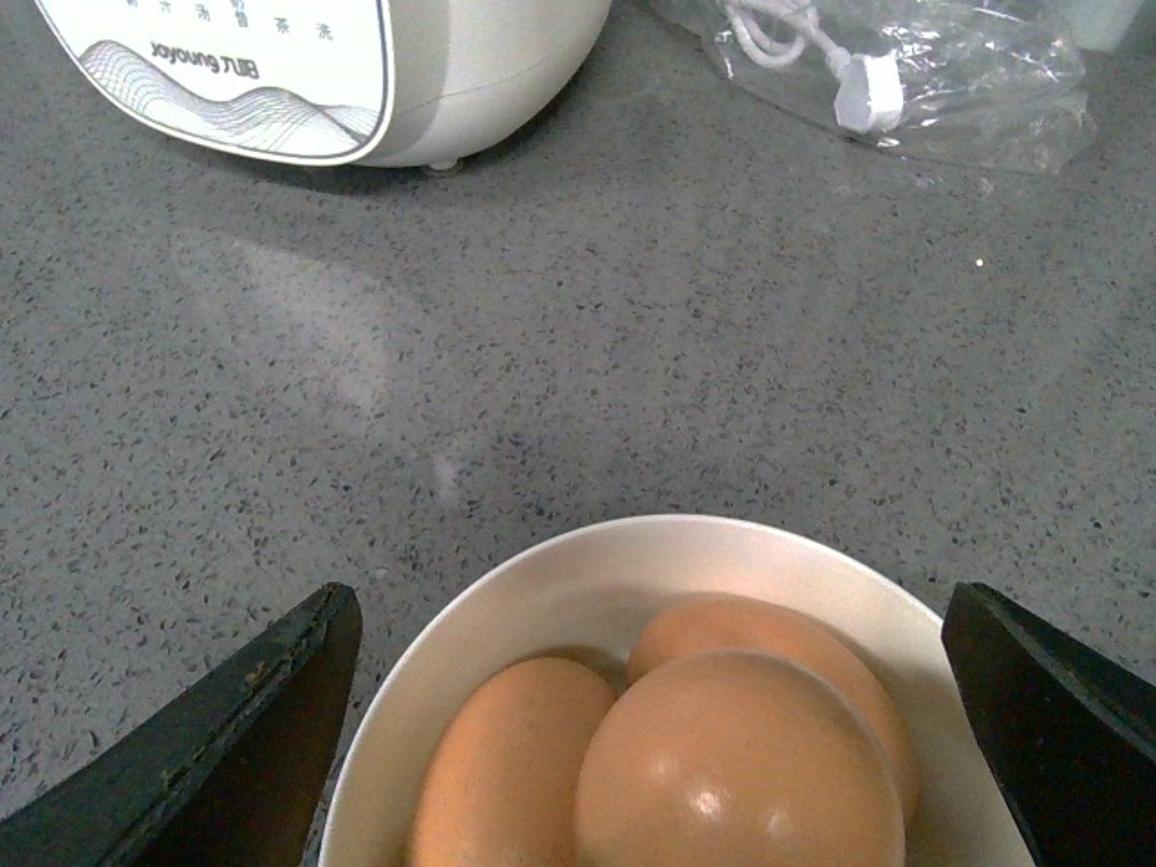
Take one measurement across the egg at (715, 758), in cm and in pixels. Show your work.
Physical size ≈ 4.7 cm
Edge pixels: (586, 758), (885, 758)
Apparent size = 885 − 586 = 299 px
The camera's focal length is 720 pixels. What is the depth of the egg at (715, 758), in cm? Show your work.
Distance from the camera = focal length × physical size / apparent size = 720 × 4.7 / 299 = 11.3 cm
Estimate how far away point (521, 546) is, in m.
0.19
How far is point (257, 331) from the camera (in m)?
0.24
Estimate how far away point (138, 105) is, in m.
0.28
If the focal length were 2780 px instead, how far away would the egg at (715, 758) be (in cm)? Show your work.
Distance from the camera = focal length × physical size / apparent size = 2780 × 4.7 / 299 = 43.7 cm
